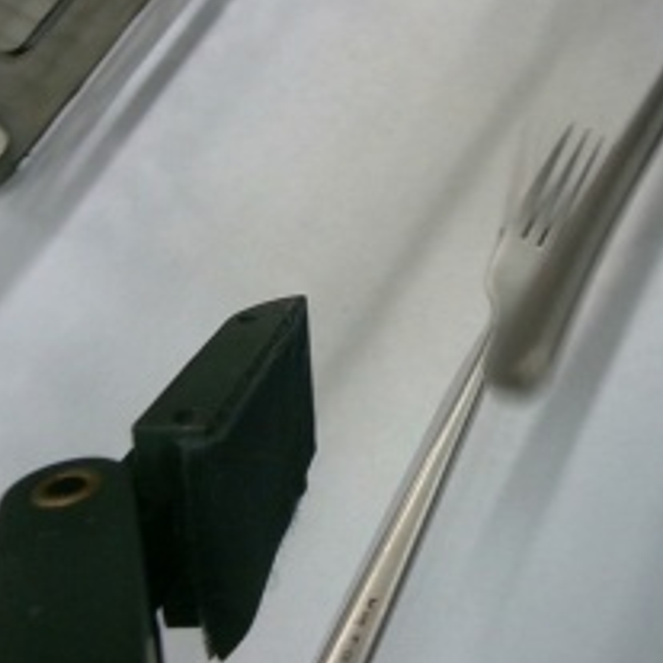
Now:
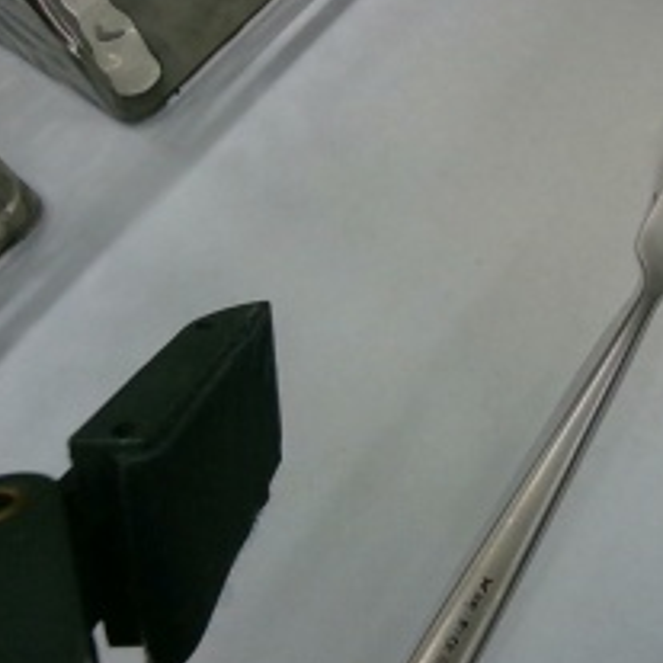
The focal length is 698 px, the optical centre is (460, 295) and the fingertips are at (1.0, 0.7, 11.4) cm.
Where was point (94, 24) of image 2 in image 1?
out of view
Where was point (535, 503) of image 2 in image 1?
[408, 530]
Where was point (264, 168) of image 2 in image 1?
[130, 230]
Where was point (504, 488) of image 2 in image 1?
[382, 517]
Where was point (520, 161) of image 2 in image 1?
[376, 206]
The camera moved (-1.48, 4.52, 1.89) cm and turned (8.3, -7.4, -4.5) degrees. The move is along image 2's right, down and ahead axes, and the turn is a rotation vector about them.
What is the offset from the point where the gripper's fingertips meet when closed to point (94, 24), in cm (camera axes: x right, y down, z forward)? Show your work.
In image 1: out of view, so can't triangulate
Depth by eye ~ 18.7 cm
Right of the camera ~ -9.9 cm
Down from the camera ~ -7.4 cm
From the fingertips = (right, down, depth) - fingertips = (-9.9, -7.4, 18.7) - (1.0, 0.7, 11.4) = (-10.9, -8.1, 7.3) cm
Between the fingers? no
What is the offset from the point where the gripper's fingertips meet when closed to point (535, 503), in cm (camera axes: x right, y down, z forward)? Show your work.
In image 1: (408, 530)
Lens distortion: small
With the camera's turn undone = (408, 530) rotated by (-8.3, 7.4, 4.5) degrees = (474, 647)
Disparity in y = 647 - 503 = 144 px
Pixels from centre = 647 - 295 = 352 px
Depth = (focal length * move down - pixels from centre * move ahead) / disparity = (698 * 4.52 - 352 * 1.89) / 144 = (3154.96 - 665.28) / 144 = 2489.68 / 144 = 17.3 cm
Right of the camera = (x - centre x) * depth / focal length = (535 - 460) * 17.3 / 698 = 1.9 cm
Down from the camera = (y - centre y) * depth / focal length = (503 - 295) * 17.3 / 698 = 5.2 cm
From the fingertips = (right, down, depth) - fingertips = (1.9, 5.2, 17.3) - (1.0, 0.7, 11.4) = (0.9, 4.5, 5.9) cm
Between the fingers? no
